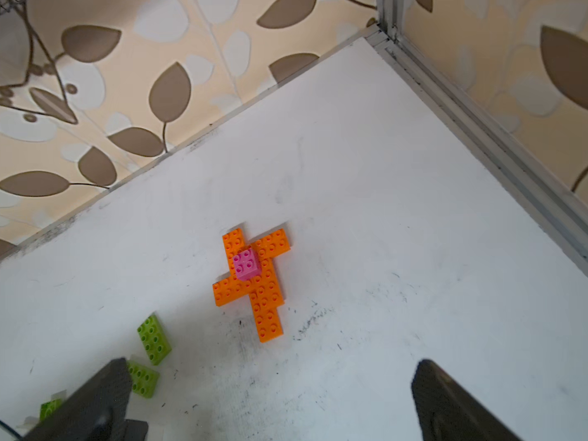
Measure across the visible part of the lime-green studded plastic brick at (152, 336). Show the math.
Real size ≈ 6.6 cm
Endpoints: (145, 320), (162, 359)
Size in pixels = √((162 − 145)² + (359 − 320)²) = 43 px
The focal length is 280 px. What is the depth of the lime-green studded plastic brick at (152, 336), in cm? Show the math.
Depth = focal length × real size / size in pixels = 280 × 6.6 / 43 = 43.0 cm
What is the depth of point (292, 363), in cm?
35.6
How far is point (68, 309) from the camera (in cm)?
52.6
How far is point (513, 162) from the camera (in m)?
0.366
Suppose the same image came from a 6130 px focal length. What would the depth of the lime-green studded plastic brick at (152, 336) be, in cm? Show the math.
Depth = focal length × real size / size in pixels = 6130 × 6.6 / 43 = 940.9 cm
